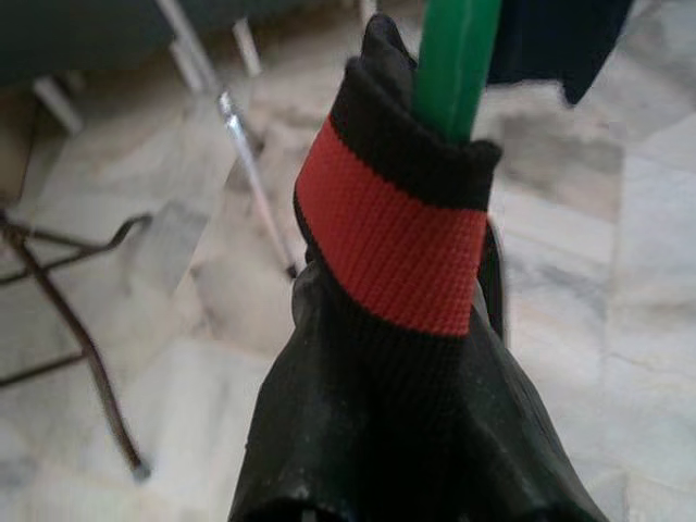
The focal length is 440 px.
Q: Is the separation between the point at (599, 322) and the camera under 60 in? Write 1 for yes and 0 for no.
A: 1
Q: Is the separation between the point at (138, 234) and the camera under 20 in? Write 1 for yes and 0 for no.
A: 0
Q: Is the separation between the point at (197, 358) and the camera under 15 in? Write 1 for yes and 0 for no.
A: 0
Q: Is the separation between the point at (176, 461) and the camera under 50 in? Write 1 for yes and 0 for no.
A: 1
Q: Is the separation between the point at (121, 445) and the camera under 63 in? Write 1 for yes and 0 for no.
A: 1
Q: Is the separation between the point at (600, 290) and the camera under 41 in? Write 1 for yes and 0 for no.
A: 1
